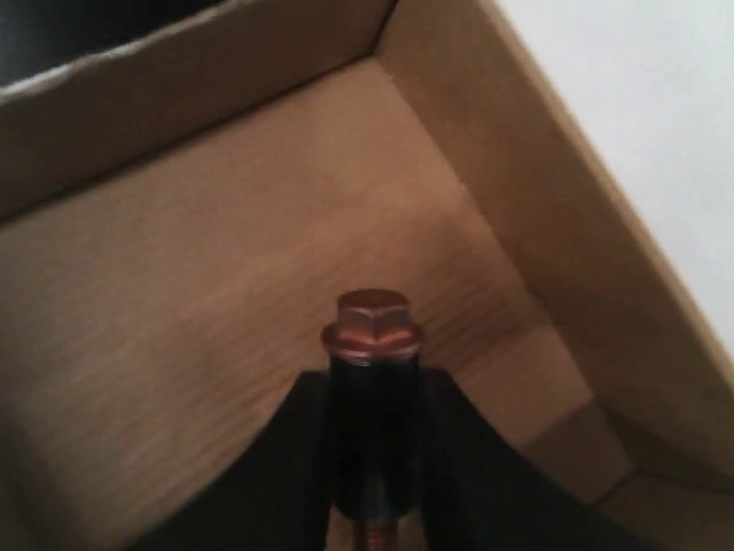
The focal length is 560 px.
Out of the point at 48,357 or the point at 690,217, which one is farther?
the point at 690,217

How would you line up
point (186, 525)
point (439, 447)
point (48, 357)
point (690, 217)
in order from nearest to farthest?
point (186, 525)
point (439, 447)
point (48, 357)
point (690, 217)

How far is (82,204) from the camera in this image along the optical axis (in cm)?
14.4

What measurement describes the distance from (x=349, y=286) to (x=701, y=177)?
122mm

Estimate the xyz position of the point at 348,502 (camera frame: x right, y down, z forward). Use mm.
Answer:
(-4, 46, 103)

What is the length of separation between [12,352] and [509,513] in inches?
4.84

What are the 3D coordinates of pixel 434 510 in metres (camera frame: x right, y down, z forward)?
(0.011, 0.044, 0.096)

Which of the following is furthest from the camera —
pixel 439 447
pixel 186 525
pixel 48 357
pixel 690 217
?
pixel 690 217

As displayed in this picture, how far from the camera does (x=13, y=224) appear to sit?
13.9 centimetres

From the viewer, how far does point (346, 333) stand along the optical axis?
0.101m

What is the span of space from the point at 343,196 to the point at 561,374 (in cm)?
8.2

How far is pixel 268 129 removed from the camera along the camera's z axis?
15.7 cm

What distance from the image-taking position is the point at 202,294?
148mm

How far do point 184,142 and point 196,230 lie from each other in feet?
0.078

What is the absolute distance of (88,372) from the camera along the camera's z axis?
14.0cm

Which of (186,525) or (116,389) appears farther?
(116,389)

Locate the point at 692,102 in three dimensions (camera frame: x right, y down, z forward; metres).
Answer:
(0.107, -0.049, 0.189)

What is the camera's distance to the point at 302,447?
0.085 meters

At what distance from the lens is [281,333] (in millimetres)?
151

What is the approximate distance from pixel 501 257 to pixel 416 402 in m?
0.076

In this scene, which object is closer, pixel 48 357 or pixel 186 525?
pixel 186 525

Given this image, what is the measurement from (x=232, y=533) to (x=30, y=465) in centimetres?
9.7

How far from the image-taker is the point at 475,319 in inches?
6.42
